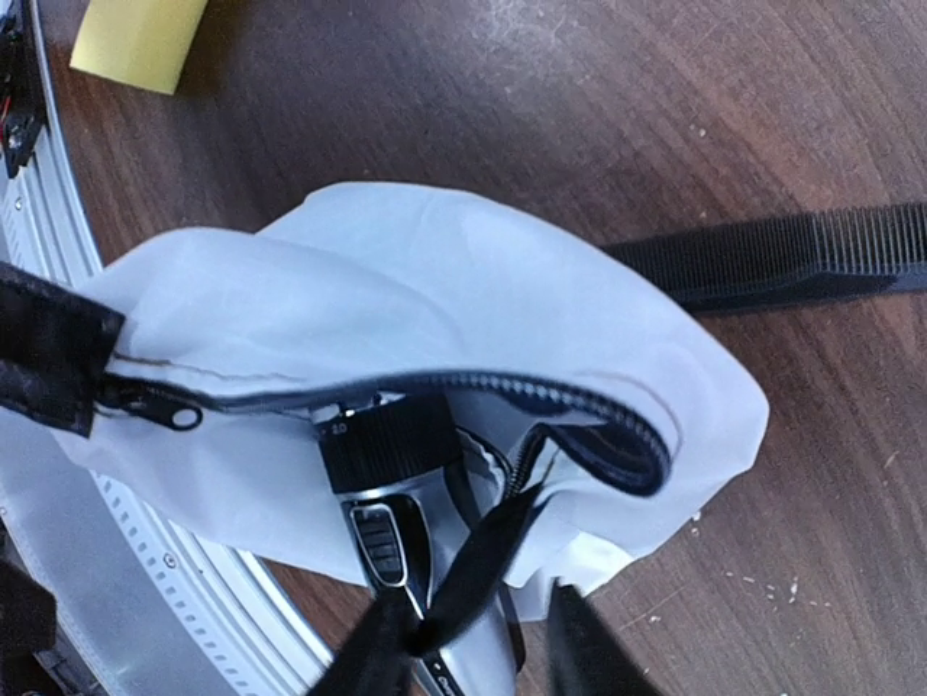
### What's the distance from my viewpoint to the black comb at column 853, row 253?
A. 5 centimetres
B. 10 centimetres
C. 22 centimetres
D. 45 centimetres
B

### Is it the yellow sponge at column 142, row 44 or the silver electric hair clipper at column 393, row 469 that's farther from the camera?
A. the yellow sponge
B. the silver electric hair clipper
A

